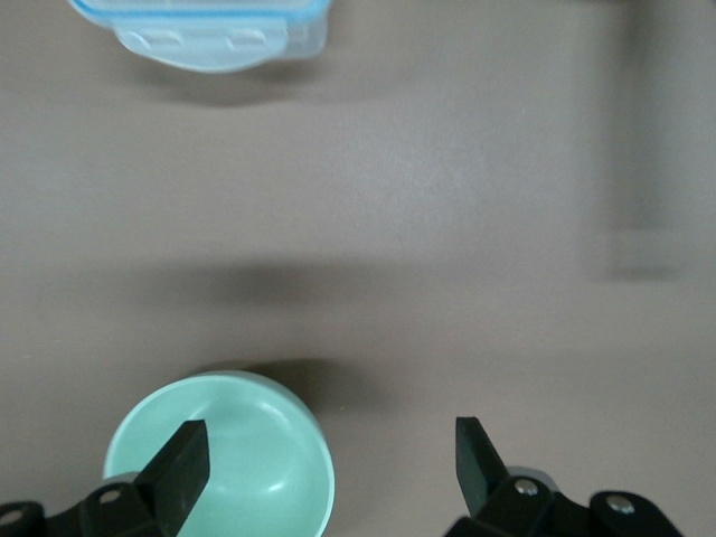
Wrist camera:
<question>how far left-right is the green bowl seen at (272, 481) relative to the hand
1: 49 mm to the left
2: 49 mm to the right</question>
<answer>1</answer>
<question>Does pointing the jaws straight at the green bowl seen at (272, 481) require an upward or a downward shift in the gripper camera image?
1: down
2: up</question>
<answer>1</answer>
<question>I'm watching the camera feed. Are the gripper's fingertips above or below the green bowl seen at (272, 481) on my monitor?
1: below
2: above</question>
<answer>2</answer>
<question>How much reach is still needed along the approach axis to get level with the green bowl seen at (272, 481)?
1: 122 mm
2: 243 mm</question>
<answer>1</answer>
